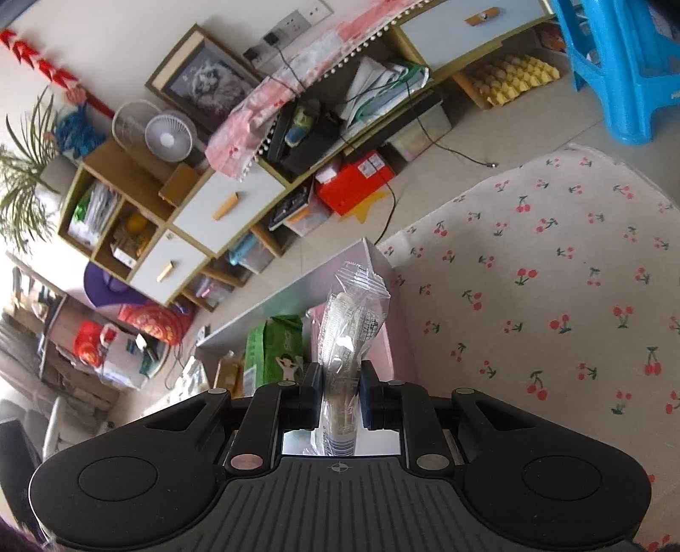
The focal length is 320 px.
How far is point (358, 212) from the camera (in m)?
0.954
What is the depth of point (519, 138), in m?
0.666
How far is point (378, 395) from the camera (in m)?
0.092
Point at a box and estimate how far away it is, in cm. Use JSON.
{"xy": [357, 181], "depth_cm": 91.9}
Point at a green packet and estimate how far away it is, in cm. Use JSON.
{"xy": [275, 344], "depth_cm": 26.3}
